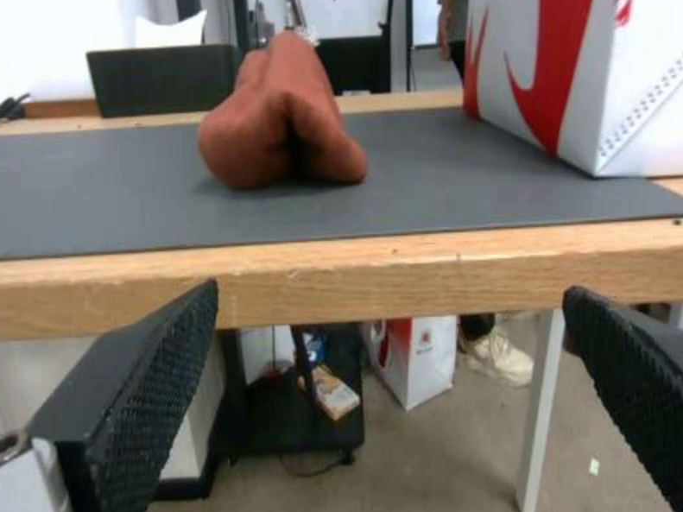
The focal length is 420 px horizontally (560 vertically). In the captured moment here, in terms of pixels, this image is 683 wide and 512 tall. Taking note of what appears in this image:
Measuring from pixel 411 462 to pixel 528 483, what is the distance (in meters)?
0.312

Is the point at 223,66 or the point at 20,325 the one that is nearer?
the point at 20,325

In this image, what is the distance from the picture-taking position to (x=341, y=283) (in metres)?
0.193

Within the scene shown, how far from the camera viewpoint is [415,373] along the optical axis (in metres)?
1.305

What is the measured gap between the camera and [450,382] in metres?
1.392

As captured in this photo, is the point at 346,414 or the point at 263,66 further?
the point at 346,414

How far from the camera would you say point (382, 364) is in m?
1.433

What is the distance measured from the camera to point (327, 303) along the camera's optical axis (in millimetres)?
196

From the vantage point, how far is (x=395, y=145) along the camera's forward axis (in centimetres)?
39.4

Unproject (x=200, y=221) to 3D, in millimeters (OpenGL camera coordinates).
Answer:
(-82, 15, -250)

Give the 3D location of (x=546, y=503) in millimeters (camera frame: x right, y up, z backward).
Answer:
(526, -478, -1042)

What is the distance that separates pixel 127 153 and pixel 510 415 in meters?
1.218

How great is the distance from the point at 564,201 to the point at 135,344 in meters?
0.233

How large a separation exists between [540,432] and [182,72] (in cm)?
93.5

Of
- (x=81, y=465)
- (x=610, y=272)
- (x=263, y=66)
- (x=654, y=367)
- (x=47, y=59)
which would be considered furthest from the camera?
(x=47, y=59)

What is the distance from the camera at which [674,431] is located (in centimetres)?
8.6

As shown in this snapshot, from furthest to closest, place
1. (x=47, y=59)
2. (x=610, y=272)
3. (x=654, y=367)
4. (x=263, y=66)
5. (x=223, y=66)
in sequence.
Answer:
(x=47, y=59) → (x=223, y=66) → (x=263, y=66) → (x=610, y=272) → (x=654, y=367)

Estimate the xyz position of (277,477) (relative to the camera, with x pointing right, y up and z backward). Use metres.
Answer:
(-0.174, -0.458, -1.143)

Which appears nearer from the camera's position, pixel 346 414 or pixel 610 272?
pixel 610 272

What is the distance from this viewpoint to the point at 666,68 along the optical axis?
0.819 feet

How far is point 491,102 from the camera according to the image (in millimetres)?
433

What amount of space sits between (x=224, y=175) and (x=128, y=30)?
0.902 metres

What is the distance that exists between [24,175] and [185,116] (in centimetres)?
34.5
